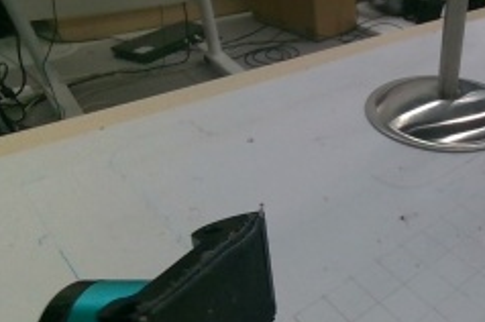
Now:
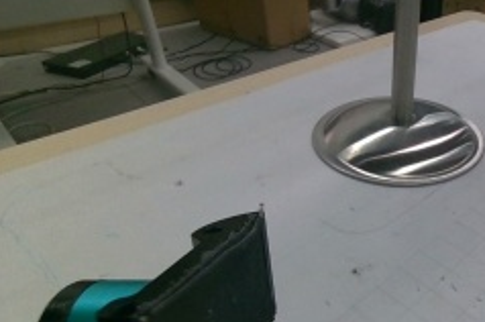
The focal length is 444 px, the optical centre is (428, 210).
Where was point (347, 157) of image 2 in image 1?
[397, 125]
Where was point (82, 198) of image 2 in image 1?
[171, 148]
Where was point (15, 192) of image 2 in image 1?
[118, 141]
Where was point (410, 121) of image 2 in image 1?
[455, 95]
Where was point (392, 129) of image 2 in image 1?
[438, 102]
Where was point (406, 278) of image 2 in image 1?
[447, 226]
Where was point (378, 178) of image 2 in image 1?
[424, 143]
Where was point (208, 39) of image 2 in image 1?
[260, 29]
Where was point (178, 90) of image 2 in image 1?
[231, 76]
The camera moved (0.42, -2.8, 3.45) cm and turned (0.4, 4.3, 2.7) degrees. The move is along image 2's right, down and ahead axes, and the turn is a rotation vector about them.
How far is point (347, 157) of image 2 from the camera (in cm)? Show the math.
In image 1: (397, 125)
Lens distortion: small
Corrected for the turn = (397, 125) rotated by (-0.4, -4.3, -2.7) degrees = (359, 130)
Shift in y = 130 - 157 = -27 px
Pixels from centre = 130 - 210 = -80 px
Depth = (focal length * move down - pixels from centre * move ahead) / shift = (444 * (-2.8) - (-80) * 3.45) / (-27) = (-1243.2 - (-276)) / (-27) = -967.2 / (-27) = 35.8 cm
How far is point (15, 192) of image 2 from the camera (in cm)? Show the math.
In image 1: (118, 141)
Lens distortion: small
Corrected for the turn = (118, 141) rotated by (-0.4, -4.3, -2.7) degrees = (63, 157)
Shift in x = 63 - 15 = 48 px
Pixels from centre = 63 - 428 = -365 px
Depth = (focal length * move right - pixels from centre * move ahead) / shift = (444 * 0.42 - (-365) * 3.45) / 48 = (186.48 - (-1259.25)) / 48 = 1445.73 / 48 = 30.1 cm
